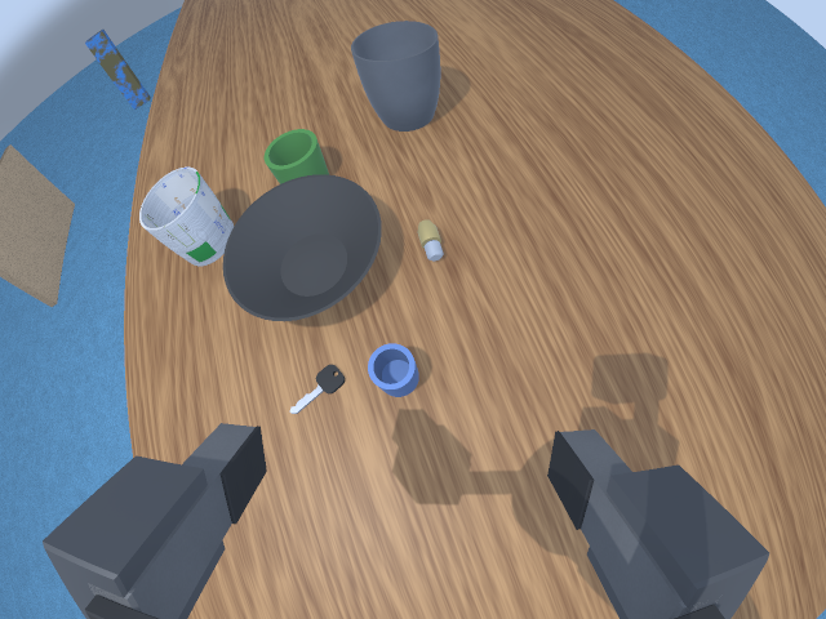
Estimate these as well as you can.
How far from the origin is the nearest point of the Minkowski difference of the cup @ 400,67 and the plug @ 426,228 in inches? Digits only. 4.7
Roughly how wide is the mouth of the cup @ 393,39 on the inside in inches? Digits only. 3.0
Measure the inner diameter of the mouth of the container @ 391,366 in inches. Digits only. 0.9
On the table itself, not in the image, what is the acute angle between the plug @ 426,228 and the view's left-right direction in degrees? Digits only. 76
